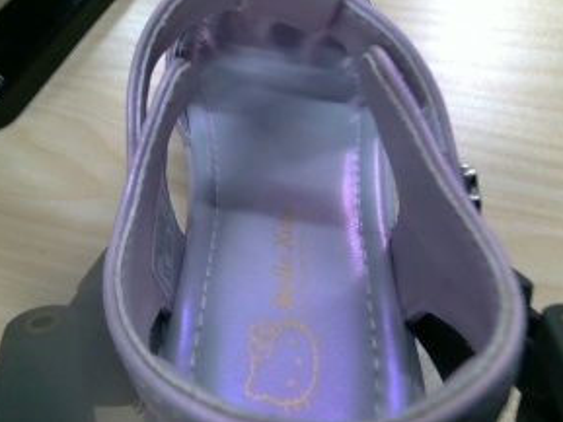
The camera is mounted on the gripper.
Input: The spot at <497, 12> is how far from the camera? In inches, please.
Output: I'd estimate 7.8 inches.
Input: how far away is the spot at <538, 139> from the camera in this shot
In inches, please.
Output: Approximately 6.3 inches.
Input: What's the extra depth of the spot at <536, 6> beyond the spot at <61, 393>? In inches, please.
Output: 6.0 inches.
Input: Say the depth of the spot at <34, 82>. In inches, please.
Output: The camera is 6.6 inches from the spot at <34, 82>.
Input: i need the depth for the spot at <462, 51>
In inches, please.
Output: The depth is 7.2 inches.
